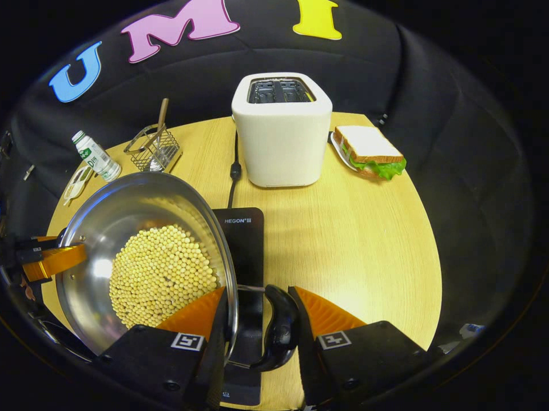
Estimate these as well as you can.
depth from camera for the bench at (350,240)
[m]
Approximately 0.243m
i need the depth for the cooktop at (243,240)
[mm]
Approximately 211mm
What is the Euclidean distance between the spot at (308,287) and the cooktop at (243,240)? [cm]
Approximately 10.8cm
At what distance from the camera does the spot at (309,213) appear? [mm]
Approximately 274mm
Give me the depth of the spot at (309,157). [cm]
Approximately 23.8cm
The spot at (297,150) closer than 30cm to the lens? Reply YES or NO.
YES
